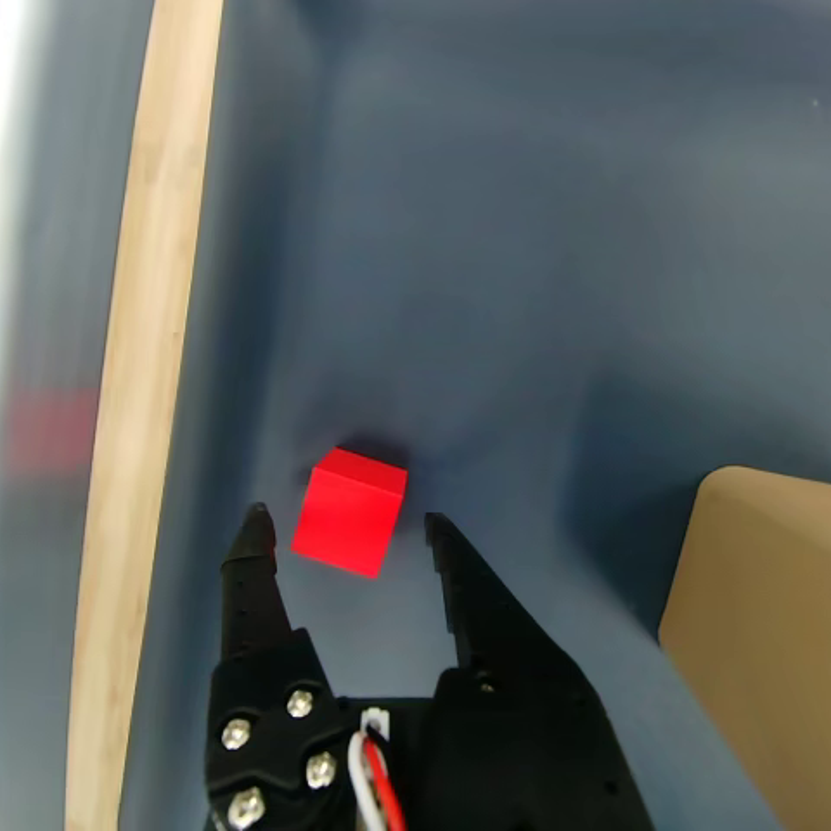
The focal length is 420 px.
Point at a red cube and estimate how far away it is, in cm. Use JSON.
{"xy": [350, 513], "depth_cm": 13.2}
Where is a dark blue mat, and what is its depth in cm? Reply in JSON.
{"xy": [634, 225], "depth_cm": 13.7}
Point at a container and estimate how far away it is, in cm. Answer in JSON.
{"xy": [824, 641], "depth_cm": 9.2}
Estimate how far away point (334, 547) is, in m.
0.134
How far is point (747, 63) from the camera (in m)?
0.127
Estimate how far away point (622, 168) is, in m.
0.134
